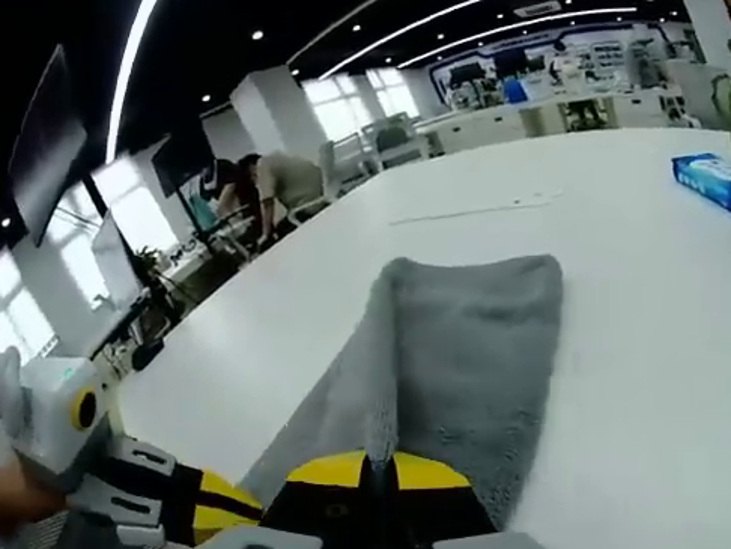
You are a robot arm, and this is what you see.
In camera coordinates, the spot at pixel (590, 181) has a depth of 41.4 cm.
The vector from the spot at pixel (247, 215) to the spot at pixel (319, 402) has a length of 227.2 cm.
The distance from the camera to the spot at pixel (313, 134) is 404.8 cm.
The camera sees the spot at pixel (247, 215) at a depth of 227.3 cm.
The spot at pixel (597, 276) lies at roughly 23.4 cm from the camera.
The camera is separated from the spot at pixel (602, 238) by 27.7 cm.
